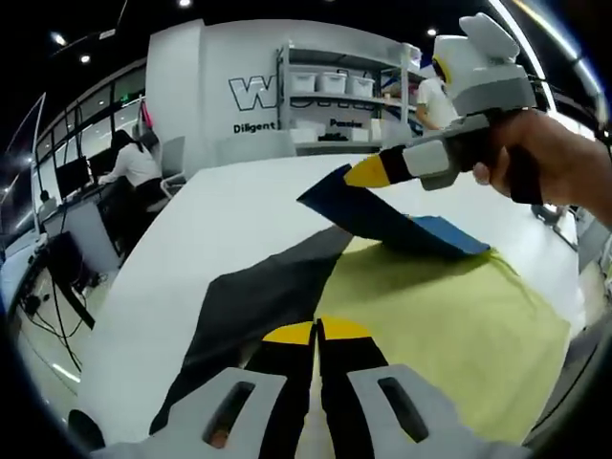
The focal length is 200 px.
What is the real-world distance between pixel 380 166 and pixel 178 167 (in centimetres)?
201.0

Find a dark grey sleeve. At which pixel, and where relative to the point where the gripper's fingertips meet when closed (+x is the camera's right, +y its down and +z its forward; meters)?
(258, 306), offset (-0.052, 0.031, 0.075)

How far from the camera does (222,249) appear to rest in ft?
1.00

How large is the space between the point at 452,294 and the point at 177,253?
1.374ft

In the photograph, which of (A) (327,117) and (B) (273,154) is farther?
(A) (327,117)

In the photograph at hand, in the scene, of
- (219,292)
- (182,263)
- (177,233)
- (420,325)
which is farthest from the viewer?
(177,233)

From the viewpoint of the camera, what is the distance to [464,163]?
10.4 centimetres

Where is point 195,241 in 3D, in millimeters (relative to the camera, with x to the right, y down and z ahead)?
(-207, 22, 325)

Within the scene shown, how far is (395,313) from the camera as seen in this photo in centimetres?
19.1

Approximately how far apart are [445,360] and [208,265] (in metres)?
0.32

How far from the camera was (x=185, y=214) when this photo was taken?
16.75 inches

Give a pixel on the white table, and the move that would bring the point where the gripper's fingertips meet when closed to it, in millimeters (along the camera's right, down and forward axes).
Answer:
(220, 220), offset (-184, -69, 267)

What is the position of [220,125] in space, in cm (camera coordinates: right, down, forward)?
(-112.8, -129.3, 212.7)

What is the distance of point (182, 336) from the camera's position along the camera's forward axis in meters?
0.16

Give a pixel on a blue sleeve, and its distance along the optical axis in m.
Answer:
(382, 215), 0.211 m

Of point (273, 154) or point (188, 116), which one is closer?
point (273, 154)

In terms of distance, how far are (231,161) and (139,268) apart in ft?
2.79

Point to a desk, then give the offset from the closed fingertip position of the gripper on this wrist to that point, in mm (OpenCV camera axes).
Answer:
(191, 229), offset (-236, -49, 234)

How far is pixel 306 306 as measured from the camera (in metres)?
0.20

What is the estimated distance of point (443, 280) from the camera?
0.22m

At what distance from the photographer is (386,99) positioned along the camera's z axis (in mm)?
2158
